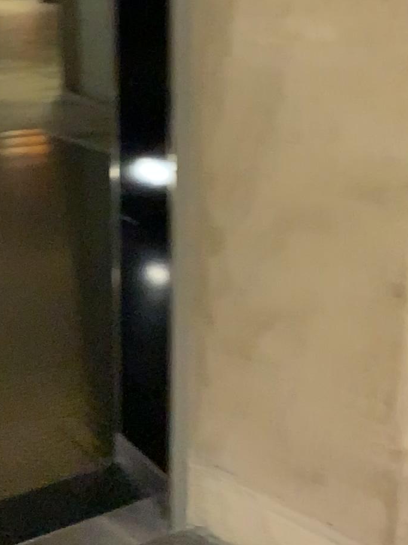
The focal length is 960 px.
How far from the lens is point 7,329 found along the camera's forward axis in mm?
3868

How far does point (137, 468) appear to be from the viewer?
2751 millimetres

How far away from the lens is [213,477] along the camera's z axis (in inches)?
96.1

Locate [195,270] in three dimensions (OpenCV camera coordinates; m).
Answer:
(-0.02, -0.01, 2.30)

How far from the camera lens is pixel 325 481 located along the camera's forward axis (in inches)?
86.1

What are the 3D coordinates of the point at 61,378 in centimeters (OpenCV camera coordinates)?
(-49, 36, 341)

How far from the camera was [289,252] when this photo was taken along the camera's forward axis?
2.09 metres

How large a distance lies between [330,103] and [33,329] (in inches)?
88.7

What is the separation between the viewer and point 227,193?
2169 mm

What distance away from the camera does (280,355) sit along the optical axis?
2186 millimetres

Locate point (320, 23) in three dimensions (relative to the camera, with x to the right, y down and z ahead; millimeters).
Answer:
(234, -498, 1876)

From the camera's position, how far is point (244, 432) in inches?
91.7

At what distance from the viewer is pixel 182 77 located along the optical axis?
214 centimetres
